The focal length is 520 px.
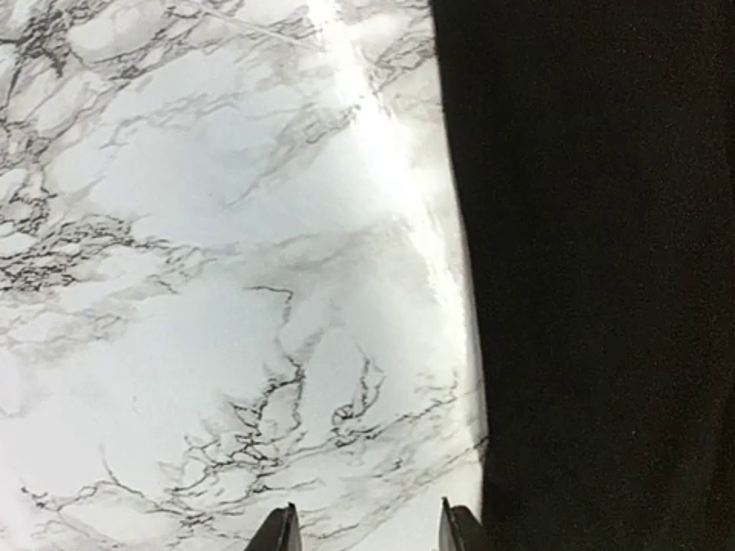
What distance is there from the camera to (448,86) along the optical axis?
0.164 metres

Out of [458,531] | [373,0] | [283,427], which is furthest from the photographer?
[283,427]

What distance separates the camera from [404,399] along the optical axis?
18.1 cm

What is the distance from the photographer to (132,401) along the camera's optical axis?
180mm

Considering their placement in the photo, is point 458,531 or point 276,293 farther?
point 276,293

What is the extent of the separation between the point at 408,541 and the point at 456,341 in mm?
86

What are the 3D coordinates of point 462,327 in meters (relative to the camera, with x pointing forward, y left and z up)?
(0.178, -0.033, -0.018)

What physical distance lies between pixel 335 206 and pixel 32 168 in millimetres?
118

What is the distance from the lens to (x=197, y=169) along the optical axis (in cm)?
16.9

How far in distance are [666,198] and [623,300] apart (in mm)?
41

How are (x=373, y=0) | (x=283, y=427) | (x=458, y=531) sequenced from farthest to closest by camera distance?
(x=283, y=427), (x=373, y=0), (x=458, y=531)

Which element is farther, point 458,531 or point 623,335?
point 623,335

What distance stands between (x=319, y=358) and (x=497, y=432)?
0.070 meters

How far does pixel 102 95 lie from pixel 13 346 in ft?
0.349

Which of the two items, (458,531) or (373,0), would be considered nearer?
(458,531)

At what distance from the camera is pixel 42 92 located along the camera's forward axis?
0.162m

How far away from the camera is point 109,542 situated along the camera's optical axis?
0.189 metres

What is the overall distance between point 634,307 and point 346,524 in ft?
0.452

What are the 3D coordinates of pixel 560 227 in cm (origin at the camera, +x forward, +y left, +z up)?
(17.0, -6.7, 1.6)

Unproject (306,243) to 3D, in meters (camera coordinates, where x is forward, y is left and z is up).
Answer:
(0.173, 0.021, 0.011)

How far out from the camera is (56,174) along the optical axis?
6.58 inches

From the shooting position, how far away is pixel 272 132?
16.8 centimetres

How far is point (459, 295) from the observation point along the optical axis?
0.577 ft
